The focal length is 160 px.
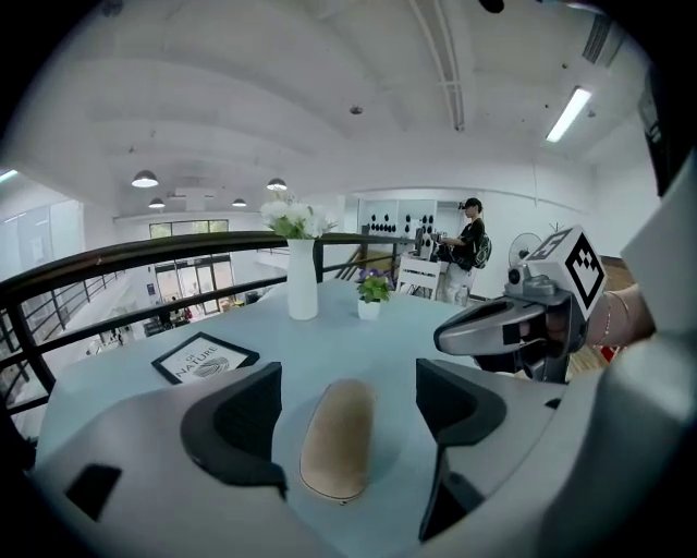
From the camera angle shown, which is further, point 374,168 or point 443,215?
point 443,215

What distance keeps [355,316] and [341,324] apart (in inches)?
2.79

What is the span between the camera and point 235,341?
0.344m

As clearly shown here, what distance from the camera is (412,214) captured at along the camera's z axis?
448.1 centimetres

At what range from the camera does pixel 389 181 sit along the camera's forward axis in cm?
332.7

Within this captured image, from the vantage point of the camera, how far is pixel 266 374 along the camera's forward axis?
66 millimetres

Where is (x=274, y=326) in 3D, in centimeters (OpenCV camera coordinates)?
(-20.8, 13.1, 43.5)

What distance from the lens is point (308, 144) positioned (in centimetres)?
335.9

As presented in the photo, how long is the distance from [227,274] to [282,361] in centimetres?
588.4

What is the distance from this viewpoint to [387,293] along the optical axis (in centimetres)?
47.8

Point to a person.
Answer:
(471,238)

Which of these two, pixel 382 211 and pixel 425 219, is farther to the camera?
pixel 382 211

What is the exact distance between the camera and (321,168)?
394.4 centimetres

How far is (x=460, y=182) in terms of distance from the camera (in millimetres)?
2569

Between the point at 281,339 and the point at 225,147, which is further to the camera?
the point at 225,147

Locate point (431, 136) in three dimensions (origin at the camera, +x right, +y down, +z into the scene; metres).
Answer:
(1.693, -2.921, 2.498)

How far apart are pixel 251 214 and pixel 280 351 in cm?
673.7

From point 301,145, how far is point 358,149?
145.8 cm
